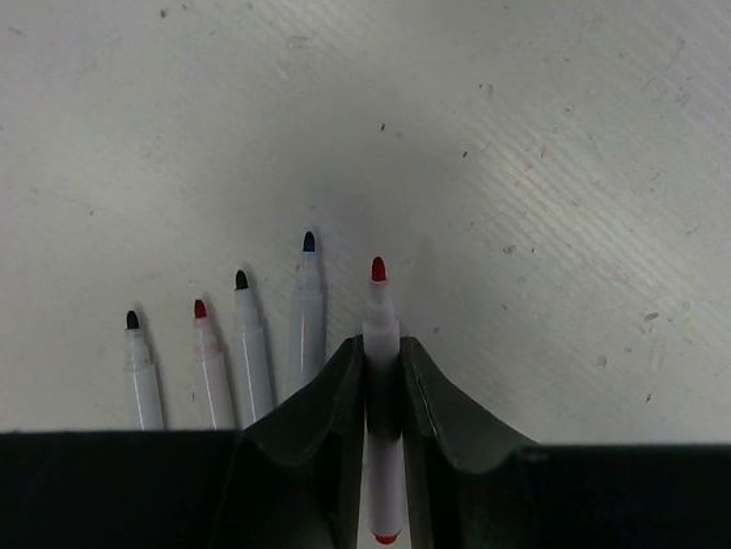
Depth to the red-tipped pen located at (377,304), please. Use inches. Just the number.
5.7

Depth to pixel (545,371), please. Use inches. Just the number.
5.8

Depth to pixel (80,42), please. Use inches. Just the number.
5.9

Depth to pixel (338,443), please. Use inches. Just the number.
3.1

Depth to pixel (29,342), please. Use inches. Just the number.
6.6

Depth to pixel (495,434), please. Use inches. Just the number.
3.2

